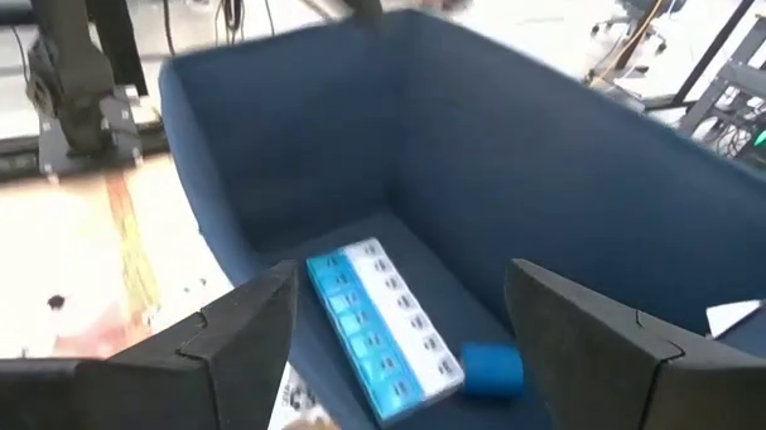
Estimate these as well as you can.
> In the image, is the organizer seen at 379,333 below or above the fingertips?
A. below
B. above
A
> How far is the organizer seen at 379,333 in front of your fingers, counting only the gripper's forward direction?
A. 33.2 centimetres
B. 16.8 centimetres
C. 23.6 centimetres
C
